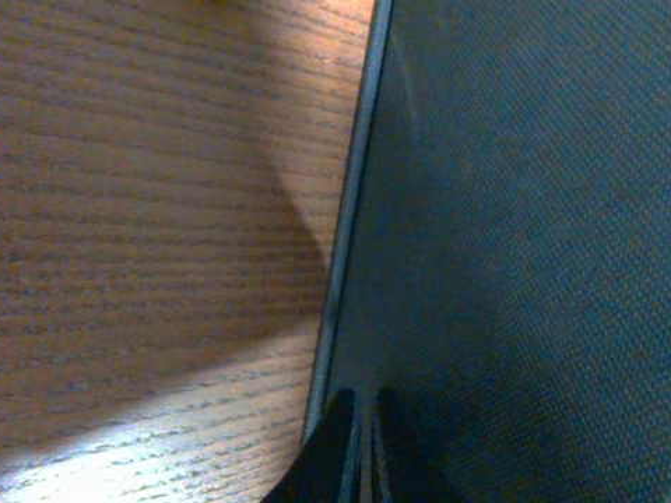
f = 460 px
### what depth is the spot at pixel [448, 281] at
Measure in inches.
Looks like 3.3 in.

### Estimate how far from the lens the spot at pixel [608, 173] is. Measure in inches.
About 2.4 in.

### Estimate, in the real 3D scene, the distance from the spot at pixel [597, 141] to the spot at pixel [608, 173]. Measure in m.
0.005 m or so.

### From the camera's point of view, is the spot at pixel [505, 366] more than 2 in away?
yep

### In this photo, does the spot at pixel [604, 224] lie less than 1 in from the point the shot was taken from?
nope

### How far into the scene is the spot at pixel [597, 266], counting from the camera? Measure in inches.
2.5 in, roughly.

